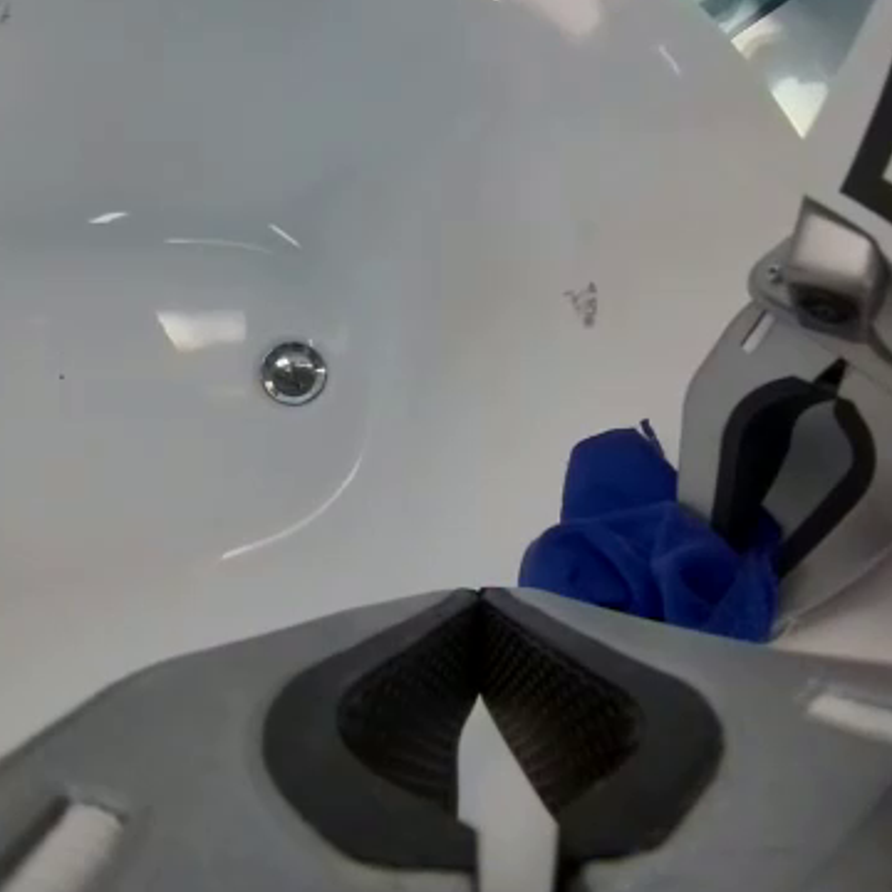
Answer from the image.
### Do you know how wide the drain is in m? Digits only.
0.071

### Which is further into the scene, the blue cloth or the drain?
drain

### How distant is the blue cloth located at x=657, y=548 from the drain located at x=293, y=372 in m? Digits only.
0.359

